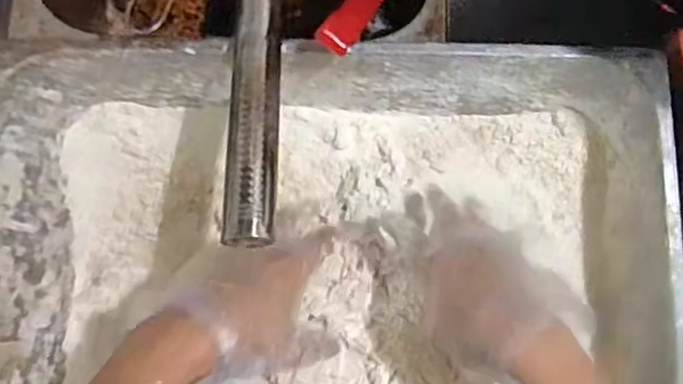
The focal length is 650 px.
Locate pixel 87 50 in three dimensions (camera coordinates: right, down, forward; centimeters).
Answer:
(-17.6, -10.3, 52.8)

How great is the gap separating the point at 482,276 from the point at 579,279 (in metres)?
0.19

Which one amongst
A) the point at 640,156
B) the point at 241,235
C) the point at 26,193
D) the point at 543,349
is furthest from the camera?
the point at 26,193

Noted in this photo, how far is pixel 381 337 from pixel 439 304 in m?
0.14

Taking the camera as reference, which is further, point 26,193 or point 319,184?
point 319,184

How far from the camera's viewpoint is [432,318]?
0.46 metres

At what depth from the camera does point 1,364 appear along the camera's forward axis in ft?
1.76

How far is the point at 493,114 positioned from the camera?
0.60 m

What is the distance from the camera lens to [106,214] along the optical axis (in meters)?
0.64

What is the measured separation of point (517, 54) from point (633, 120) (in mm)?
118

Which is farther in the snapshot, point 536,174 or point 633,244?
point 536,174

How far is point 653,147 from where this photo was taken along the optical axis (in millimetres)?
483

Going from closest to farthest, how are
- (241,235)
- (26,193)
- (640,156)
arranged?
(241,235), (640,156), (26,193)

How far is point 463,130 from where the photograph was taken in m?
0.62

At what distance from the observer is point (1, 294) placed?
53.5 cm

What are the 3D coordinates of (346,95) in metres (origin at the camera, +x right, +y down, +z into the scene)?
(0.009, -0.085, 0.584)

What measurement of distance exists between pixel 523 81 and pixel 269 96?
0.21m

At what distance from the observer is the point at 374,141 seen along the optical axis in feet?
2.04

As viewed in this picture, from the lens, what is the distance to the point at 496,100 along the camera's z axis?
578mm

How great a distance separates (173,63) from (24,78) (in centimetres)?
10.6

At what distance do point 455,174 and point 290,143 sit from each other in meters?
0.16

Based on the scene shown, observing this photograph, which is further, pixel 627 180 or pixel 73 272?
pixel 73 272

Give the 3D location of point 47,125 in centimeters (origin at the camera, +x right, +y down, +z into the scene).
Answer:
(-22.6, -5.3, 59.1)
